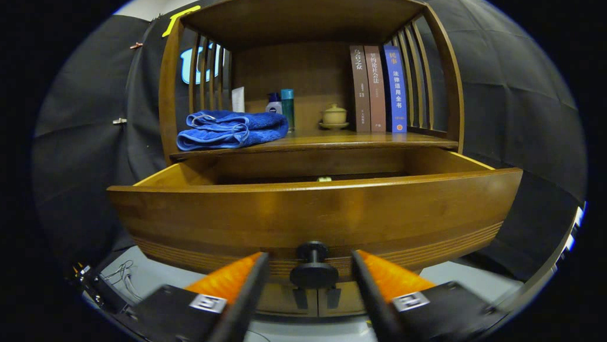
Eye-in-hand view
3D dist pixel (336, 141) to pixel (403, 255): 21.5 centimeters
shallower of pixel (215, 206) and pixel (417, 56): pixel (215, 206)
relative depth pixel (336, 141) wrt pixel (455, 213): 15.3 centimeters
measured depth of pixel (296, 109): 61.2 centimeters
far object pixel (353, 131) vs pixel (403, 255): pixel (353, 131)
